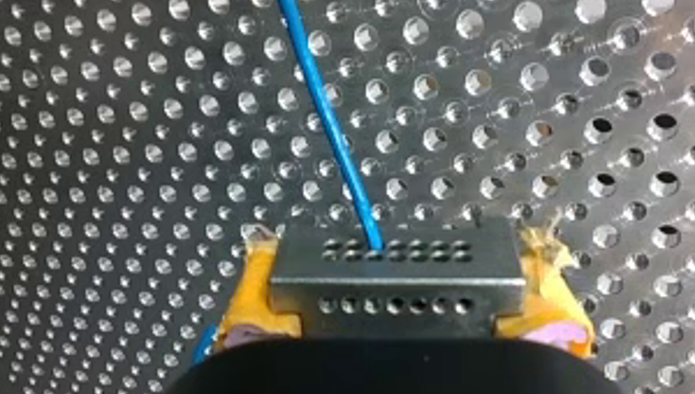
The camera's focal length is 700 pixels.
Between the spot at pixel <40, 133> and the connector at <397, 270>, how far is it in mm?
About 307mm
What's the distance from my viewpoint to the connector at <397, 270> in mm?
About 121mm
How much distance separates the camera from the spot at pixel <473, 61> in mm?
About 259mm
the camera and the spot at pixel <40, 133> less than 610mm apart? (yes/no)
Yes
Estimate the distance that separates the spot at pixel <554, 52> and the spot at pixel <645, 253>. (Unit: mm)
About 84mm
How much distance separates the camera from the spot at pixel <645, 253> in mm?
About 257mm
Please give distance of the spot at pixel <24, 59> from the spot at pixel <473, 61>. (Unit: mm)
About 228mm
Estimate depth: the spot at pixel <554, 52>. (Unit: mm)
About 244mm
